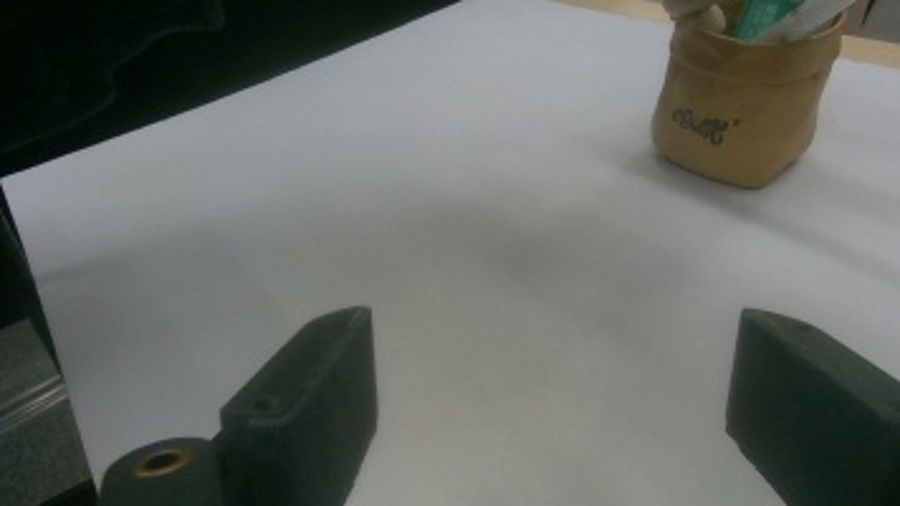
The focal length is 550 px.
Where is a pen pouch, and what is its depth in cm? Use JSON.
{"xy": [741, 87], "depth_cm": 25.7}
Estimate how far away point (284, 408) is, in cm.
6.8
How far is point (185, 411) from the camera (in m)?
0.234
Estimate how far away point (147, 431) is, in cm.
22.9
